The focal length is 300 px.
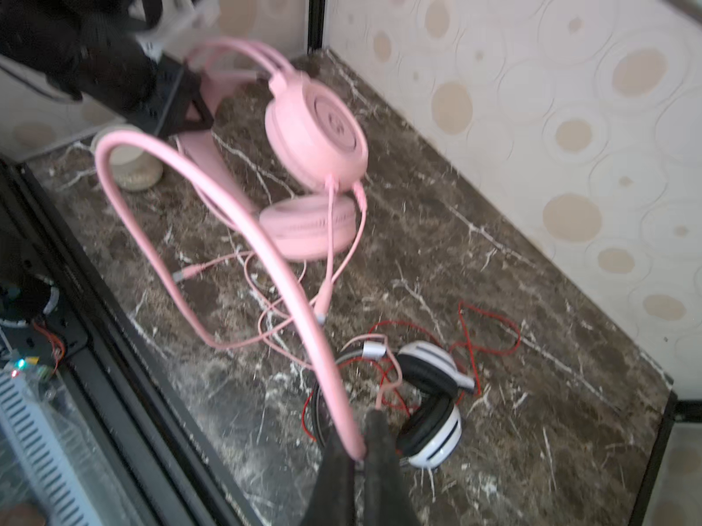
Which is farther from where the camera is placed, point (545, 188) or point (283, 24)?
point (283, 24)

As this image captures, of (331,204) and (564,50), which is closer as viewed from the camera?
(331,204)

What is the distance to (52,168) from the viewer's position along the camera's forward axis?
536mm

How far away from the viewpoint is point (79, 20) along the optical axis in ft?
0.671

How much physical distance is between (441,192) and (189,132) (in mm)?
526

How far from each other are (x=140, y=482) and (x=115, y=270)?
11.54 inches

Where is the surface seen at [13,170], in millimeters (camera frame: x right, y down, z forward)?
(-579, -150, 524)

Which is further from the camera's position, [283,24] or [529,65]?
[283,24]

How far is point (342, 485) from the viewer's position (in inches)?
2.58

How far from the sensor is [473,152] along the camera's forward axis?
67.2cm

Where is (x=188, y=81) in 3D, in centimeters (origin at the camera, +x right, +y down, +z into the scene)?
(-14.3, -15.1, 26.4)

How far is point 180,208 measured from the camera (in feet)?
1.803

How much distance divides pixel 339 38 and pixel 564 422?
961mm

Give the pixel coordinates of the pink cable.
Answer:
(267, 249)

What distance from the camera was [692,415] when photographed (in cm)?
57.7

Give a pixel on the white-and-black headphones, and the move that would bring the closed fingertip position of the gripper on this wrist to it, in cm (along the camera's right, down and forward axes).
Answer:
[434,410], offset (11.1, 13.6, 30.1)

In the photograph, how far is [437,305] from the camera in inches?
22.21

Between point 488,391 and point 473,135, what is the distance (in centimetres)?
49.9

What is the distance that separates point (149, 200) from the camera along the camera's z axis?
0.544 metres

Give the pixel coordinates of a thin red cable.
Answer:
(485, 328)
